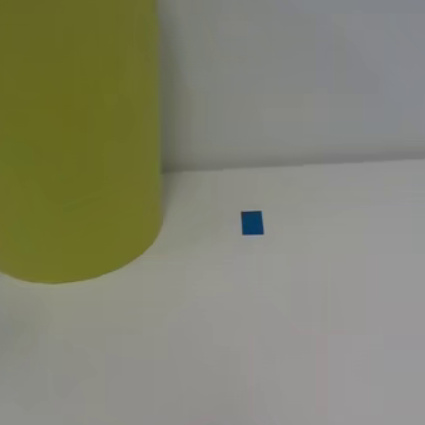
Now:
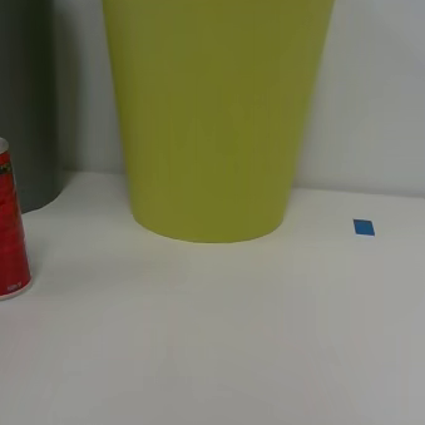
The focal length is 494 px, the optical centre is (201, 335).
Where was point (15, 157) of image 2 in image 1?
out of view
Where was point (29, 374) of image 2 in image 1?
out of view
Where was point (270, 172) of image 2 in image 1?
[122, 194]
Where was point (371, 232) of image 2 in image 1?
[260, 230]
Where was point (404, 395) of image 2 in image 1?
out of view
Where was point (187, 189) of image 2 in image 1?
[27, 233]
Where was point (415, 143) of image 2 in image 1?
[303, 104]
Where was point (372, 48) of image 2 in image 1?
[233, 0]
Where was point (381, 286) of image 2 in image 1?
[266, 315]
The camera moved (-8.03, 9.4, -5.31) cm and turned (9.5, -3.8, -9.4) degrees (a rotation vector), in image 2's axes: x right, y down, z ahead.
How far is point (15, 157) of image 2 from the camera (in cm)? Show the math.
In image 1: out of view, so can't triangulate
Depth by eye ≈ 46.0 cm
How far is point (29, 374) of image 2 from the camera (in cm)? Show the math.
In image 1: out of view, so can't triangulate
Depth by eye ≈ 29.6 cm
